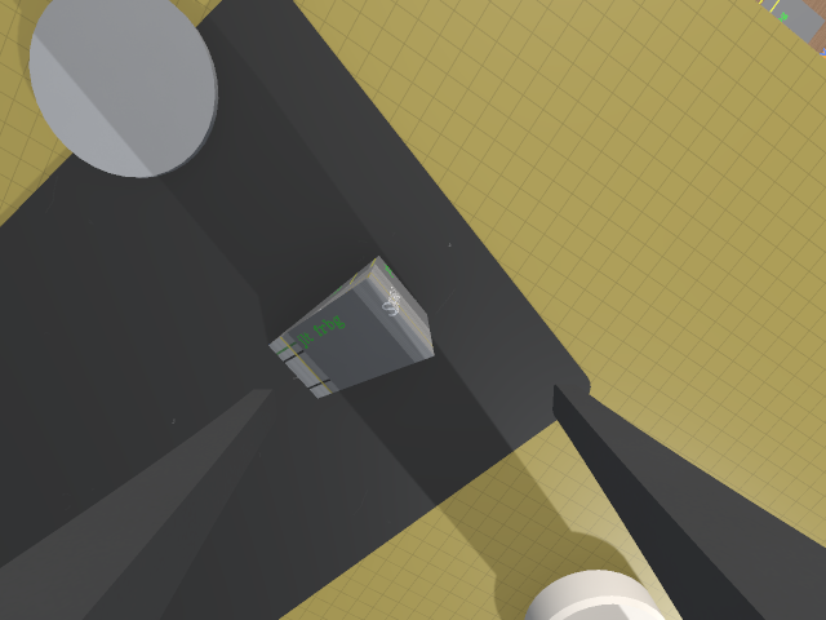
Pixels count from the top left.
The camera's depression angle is 76 degrees.
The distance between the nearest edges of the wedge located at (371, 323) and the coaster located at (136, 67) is 0.095 m.
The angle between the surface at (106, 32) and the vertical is 90 degrees.
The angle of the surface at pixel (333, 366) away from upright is 50 degrees.
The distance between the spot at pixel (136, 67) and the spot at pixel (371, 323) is 0.164 m.
